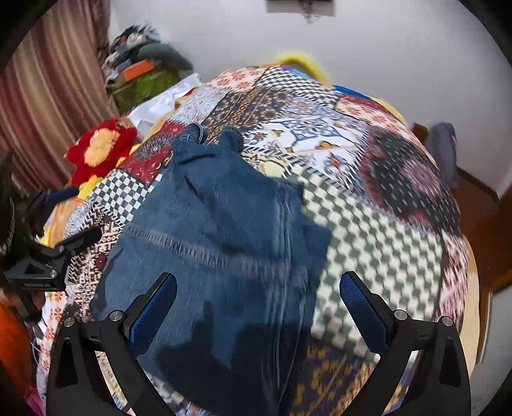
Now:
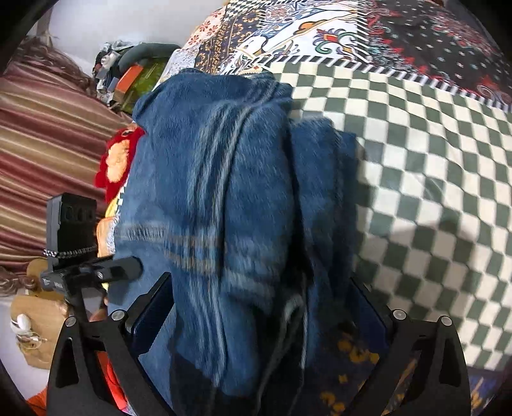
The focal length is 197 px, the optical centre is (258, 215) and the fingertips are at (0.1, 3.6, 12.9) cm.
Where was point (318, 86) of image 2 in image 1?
[317, 195]
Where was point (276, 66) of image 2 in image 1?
[297, 168]
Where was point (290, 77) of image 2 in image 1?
[303, 181]
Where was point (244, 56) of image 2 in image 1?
[277, 145]
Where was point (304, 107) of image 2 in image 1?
[307, 206]
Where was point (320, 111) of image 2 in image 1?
[315, 212]
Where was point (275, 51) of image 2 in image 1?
[300, 155]
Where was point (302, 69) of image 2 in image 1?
[312, 179]
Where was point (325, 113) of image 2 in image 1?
[318, 215]
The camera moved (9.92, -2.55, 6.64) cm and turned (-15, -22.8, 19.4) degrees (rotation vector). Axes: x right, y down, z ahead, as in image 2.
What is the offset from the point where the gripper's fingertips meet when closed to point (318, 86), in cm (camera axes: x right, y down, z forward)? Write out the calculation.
In image 1: (317, 195)
Lens distortion: too large to triangulate
Depth ≈ 12.5 cm
Right of the camera ≈ 4.8 cm
Down from the camera ≈ -10.1 cm
Offset = (right, down, depth) - fingertips = (4.8, -10.1, 12.5) - (0.1, 3.6, 12.9) = (4.7, -13.7, -0.4) cm
Between the fingers? no
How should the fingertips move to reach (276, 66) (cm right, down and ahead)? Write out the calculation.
In image 1: (297, 168)
Lens distortion: large, but it mostly cancels out here
Without the rotation = (297, 168) rotated by (15, 22.8, -19.4) degrees = (365, 65)
Shift in x = 365 - 276 = 89 px
Pixels from centre = 365 - 258 = 107 px
Depth = (focal length · move right - pixels from centre · move ahead) / shift = (197 · 9.92 - 107 · 6.64) / 89 = (1954.24 - 710.48) / 89 = 1243.76 / 89 = 14.0 cm
Right of the camera ≈ 1.6 cm
Down from the camera ≈ -13.5 cm
Offset = (right, down, depth) - fingertips = (1.6, -13.5, 14.0) - (0.1, 3.6, 12.9) = (1.5, -17.1, 1.1) cm
Between the fingers? no
